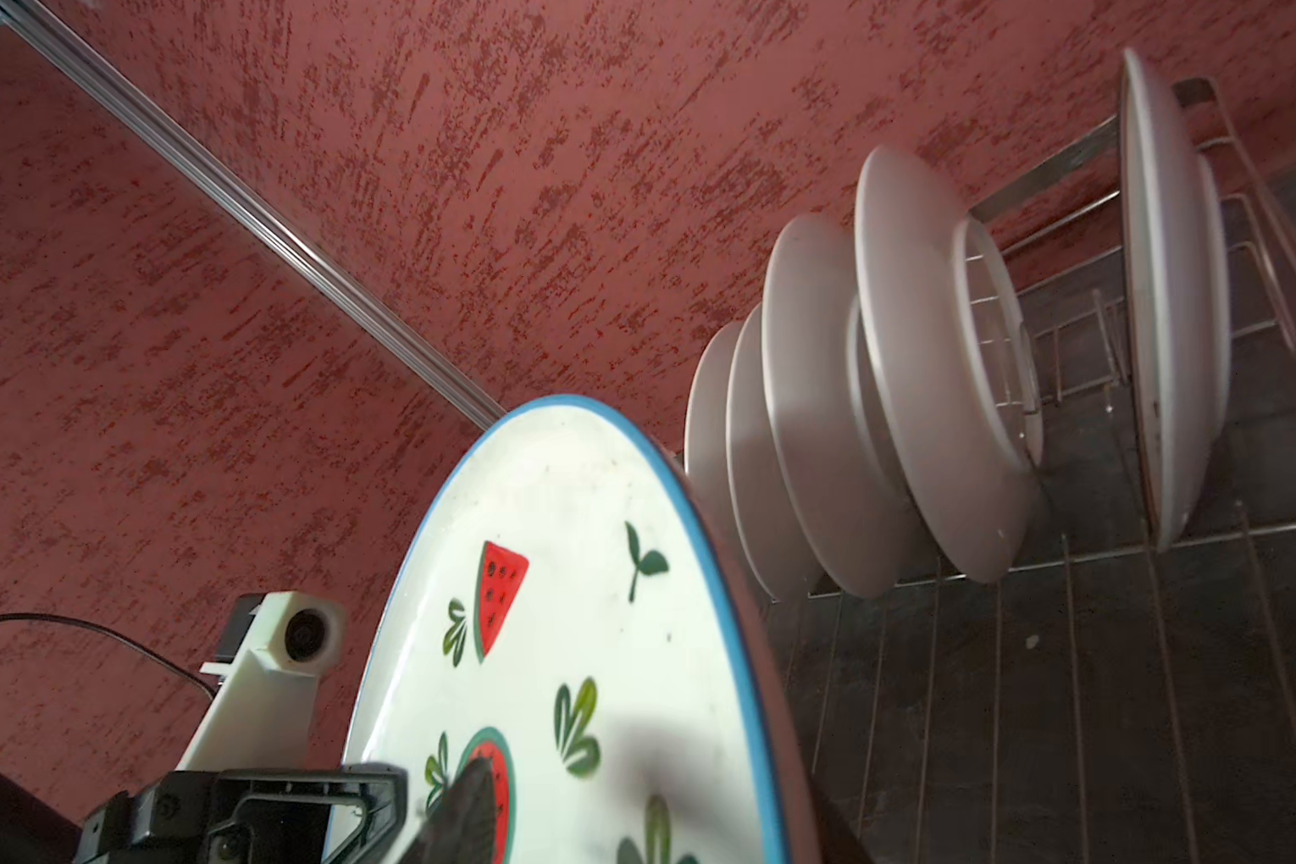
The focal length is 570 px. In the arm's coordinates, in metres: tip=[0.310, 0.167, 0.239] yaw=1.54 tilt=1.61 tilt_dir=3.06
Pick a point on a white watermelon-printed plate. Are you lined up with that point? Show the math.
White watermelon-printed plate: at (573, 653)
Where the gripper would land if it went straight down: (648, 810)
Offset right in the picture ≈ -0.011 m
Offset up in the picture ≈ 0.039 m
Picture right, in the arm's axes = (cos(yaw), sin(yaw)) = (cos(1.54), sin(1.54)) = (0.031, 1.000)
Picture up, in the arm's axes = (-sin(yaw), cos(yaw)) = (-1.000, 0.031)
Move = offset right · picture right + offset up · picture up = -0.011 · (0.031, 1.000) + 0.039 · (-1.000, 0.031) = (-0.039, -0.010) m
New position = tip + move = (0.310, 0.167) + (-0.039, -0.010) = (0.271, 0.157) m
Distance to move = √((-0.039)² + (-0.010)²) = 0.040 m
Lined up (within 0.02 m)? 0.040 ≥ 0.02, so no
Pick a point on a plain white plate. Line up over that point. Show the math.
Plain white plate: at (962, 441)
Where the gripper would land if it went straight down: (648, 810)
Offset right in the picture ≈ 0.095 m
Offset up in the picture ≈ 0.141 m
Picture right, in the arm's axes = (cos(yaw), sin(yaw)) = (cos(1.54), sin(1.54)) = (0.031, 1.000)
Picture up, in the arm's axes = (-sin(yaw), cos(yaw)) = (-1.000, 0.031)
Move = offset right · picture right + offset up · picture up = 0.095 · (0.031, 1.000) + 0.141 · (-1.000, 0.031) = (-0.138, 0.099) m
New position = tip + move = (0.310, 0.167) + (-0.138, 0.099) = (0.172, 0.266) m
Distance to move = √((-0.138)² + 0.099²) = 0.170 m
Already lined up (within 0.02 m)? 0.170 ≥ 0.02, so no
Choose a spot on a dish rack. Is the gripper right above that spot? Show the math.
Dish rack: at (1126, 748)
Where the gripper would land if it went straight down: (648, 810)
Offset right in the picture ≈ 0.064 m
Offset up in the picture ≈ 0.106 m
Picture right, in the arm's axes = (cos(yaw), sin(yaw)) = (cos(1.54), sin(1.54)) = (0.031, 1.000)
Picture up, in the arm's axes = (-sin(yaw), cos(yaw)) = (-1.000, 0.031)
Move = offset right · picture right + offset up · picture up = 0.064 · (0.031, 1.000) + 0.106 · (-1.000, 0.031) = (-0.104, 0.067) m
New position = tip + move = (0.310, 0.167) + (-0.104, 0.067) = (0.206, 0.234) m
Distance to move = √((-0.104)² + 0.067²) = 0.124 m
Lined up (within 0.02 m)? 0.124 ≥ 0.02, so no
